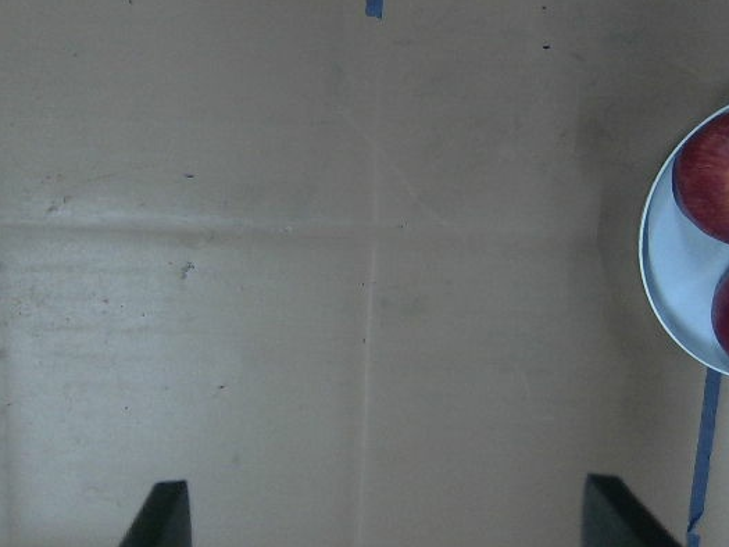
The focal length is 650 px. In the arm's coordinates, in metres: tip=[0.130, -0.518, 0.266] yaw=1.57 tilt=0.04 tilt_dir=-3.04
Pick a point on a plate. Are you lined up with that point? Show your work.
Plate: at (685, 261)
Spot straight below the gripper: (358, 322)
Error right in the image ≈ 0.210 m
Error up in the image ≈ 0.038 m
Image right, in the arm's axes = (cos(yaw), sin(yaw)) = (cos(1.57), sin(1.57)) = (0.001, 1.000)
Image up, in the arm's axes = (-sin(yaw), cos(yaw)) = (-1.000, 0.001)
Move = error right × image right + error up × image up = 0.210 × (0.001, 1.000) + 0.038 × (-1.000, 0.001) = (-0.038, 0.210) m
New position = tip + move = (0.130, -0.518) + (-0.038, 0.210) = (0.092, -0.308) m
Length of the move = √((-0.038)² + 0.210²) = 0.213 m
Lined up (within 0.02 m)? 0.213 ≥ 0.02, so no
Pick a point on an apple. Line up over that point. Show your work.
Apple: at (725, 164)
Spot straight below the gripper: (358, 322)
Error right in the image ≈ 0.198 m
Error up in the image ≈ 0.095 m
Image right, in the arm's axes = (cos(yaw), sin(yaw)) = (cos(1.57), sin(1.57)) = (0.001, 1.000)
Image up, in the arm's axes = (-sin(yaw), cos(yaw)) = (-1.000, 0.001)
Move = error right × image right + error up × image up = 0.198 × (0.001, 1.000) + 0.095 × (-1.000, 0.001) = (-0.095, 0.198) m
New position = tip + move = (0.130, -0.518) + (-0.095, 0.198) = (0.035, -0.320) m
Length of the move = √((-0.095)² + 0.198²) = 0.220 m
Lined up already (within 0.02 m)? 0.220 ≥ 0.02, so no
